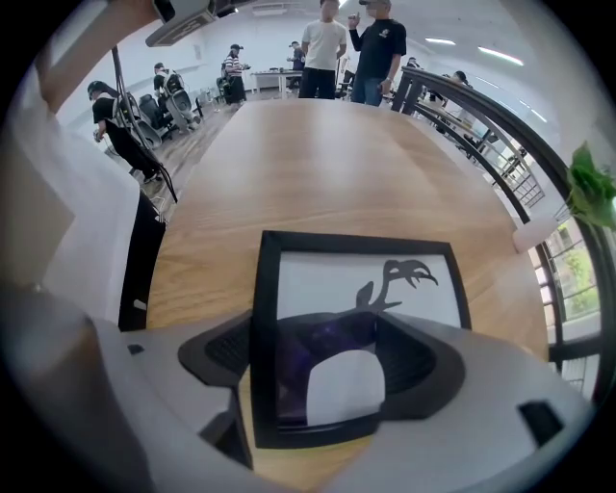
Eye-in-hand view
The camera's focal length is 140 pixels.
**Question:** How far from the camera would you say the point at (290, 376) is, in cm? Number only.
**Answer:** 8.1

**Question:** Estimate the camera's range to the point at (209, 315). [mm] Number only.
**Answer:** 110

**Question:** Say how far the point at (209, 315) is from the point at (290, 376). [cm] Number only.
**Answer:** 8.9

